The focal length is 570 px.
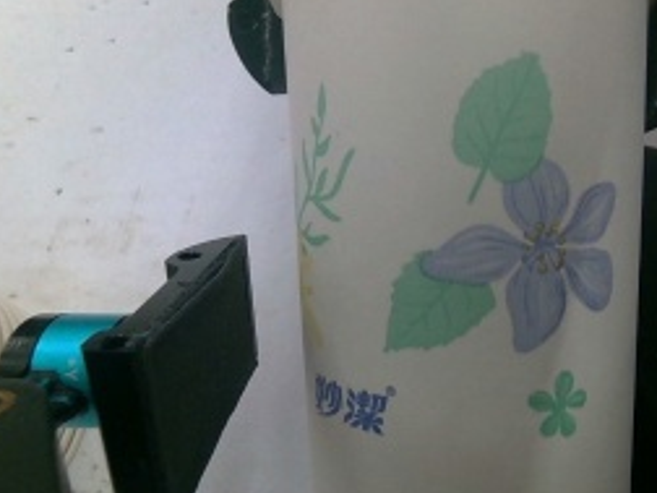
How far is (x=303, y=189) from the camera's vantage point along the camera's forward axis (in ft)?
0.29

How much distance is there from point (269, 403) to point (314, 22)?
0.440ft

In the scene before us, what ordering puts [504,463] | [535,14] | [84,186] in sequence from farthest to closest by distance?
[84,186], [504,463], [535,14]

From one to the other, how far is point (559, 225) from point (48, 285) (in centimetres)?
20.1

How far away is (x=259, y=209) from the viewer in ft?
0.73

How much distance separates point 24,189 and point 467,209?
0.737 ft

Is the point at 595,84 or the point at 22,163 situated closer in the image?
the point at 595,84

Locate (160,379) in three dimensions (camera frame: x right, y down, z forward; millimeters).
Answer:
(-21, 17, 76)

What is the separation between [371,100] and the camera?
0.08m

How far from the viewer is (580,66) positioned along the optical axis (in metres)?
0.07

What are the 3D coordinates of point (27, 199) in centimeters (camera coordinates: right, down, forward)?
(-11.9, -1.9, 24.5)

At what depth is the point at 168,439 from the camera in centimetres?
7.7

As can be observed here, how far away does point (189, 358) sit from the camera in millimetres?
85

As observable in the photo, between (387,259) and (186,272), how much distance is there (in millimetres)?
36

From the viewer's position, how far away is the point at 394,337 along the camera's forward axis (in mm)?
78

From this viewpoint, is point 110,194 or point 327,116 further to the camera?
point 110,194

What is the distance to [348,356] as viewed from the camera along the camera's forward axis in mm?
83

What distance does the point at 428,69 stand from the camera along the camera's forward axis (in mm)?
72

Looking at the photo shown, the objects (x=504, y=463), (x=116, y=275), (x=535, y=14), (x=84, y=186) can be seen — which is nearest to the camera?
(x=535, y=14)

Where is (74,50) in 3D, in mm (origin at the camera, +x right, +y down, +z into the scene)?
(-117, -91, 285)

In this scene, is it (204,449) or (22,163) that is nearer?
(204,449)
